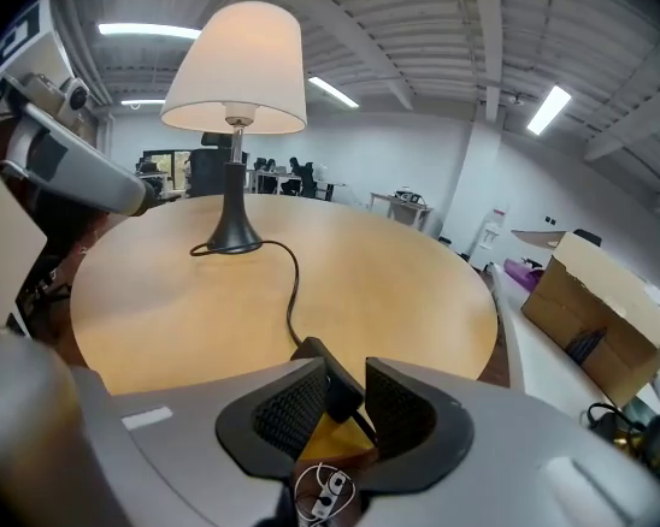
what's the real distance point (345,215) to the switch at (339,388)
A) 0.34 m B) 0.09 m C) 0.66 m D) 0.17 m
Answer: C
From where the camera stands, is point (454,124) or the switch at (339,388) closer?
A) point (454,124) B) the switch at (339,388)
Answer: B
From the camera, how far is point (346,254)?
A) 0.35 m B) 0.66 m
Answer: A
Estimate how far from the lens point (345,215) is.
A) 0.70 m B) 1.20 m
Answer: A
